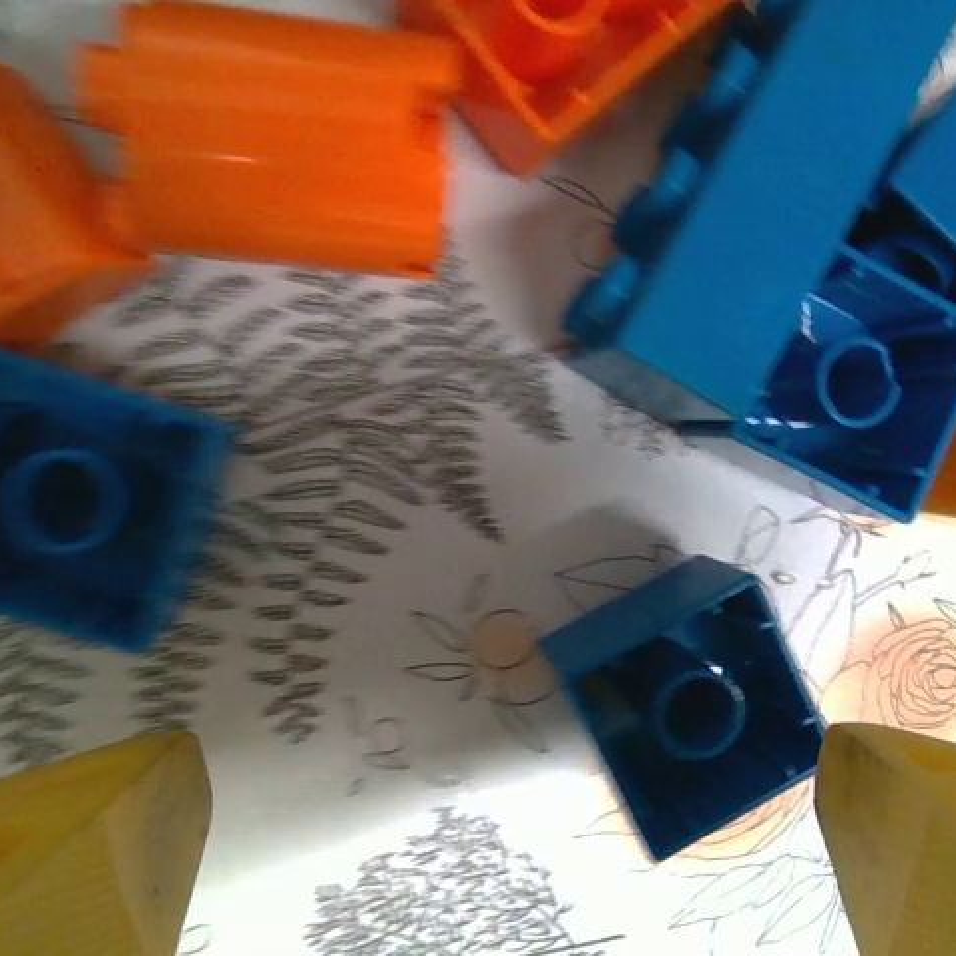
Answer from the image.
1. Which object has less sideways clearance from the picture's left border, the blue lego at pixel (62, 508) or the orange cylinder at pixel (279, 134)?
The blue lego.
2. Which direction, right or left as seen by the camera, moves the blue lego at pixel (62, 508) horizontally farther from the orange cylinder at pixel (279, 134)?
Left.
